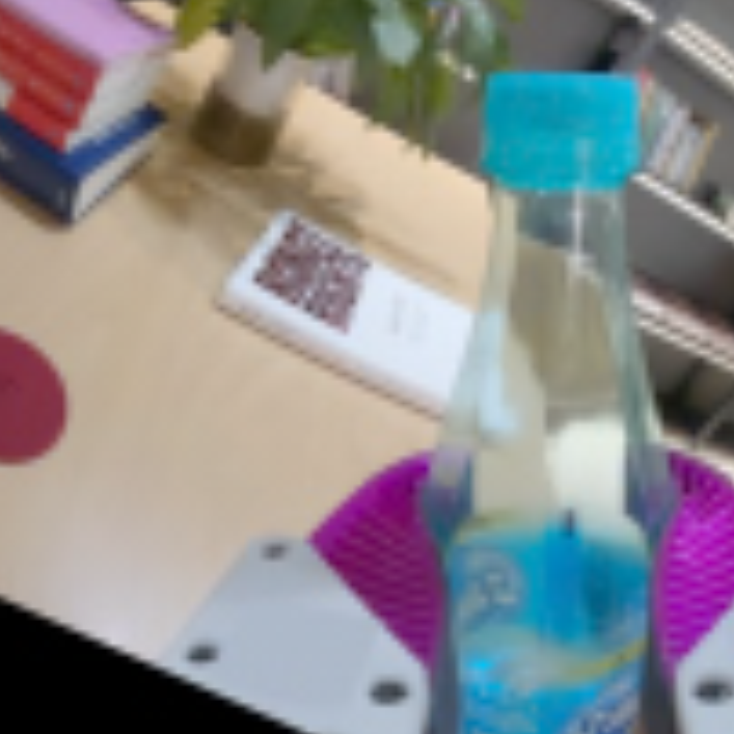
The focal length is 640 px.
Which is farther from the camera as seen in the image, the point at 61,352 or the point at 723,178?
the point at 723,178

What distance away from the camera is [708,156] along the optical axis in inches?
75.25

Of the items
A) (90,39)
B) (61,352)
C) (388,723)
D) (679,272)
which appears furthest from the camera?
(679,272)

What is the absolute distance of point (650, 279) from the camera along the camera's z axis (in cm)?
217.8

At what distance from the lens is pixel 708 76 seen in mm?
1734

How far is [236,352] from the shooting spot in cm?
42.7

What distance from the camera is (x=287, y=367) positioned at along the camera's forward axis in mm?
444

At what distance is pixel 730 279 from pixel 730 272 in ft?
0.114

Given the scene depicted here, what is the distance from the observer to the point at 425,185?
89.0 cm

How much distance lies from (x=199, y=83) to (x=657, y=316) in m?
1.740

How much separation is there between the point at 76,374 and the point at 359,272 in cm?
28.9

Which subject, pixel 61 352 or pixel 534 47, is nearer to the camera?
pixel 61 352

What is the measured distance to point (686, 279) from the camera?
2.230 m

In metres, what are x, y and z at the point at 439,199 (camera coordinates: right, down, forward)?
(0.099, -0.232, 0.862)

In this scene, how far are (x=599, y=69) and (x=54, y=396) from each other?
1938 millimetres

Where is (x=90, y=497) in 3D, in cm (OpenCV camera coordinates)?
(-13.9, 7.2, 28.7)

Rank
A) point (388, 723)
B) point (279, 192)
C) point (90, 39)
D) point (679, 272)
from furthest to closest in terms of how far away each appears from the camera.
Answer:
point (679, 272), point (279, 192), point (90, 39), point (388, 723)

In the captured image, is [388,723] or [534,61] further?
[534,61]

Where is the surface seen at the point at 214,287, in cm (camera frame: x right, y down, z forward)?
(-11.6, -5.4, 46.8)

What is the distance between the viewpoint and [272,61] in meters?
0.462

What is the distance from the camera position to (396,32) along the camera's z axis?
44.6 centimetres

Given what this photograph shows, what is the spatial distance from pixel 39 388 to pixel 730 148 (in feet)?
7.456

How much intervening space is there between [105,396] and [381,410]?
0.647ft
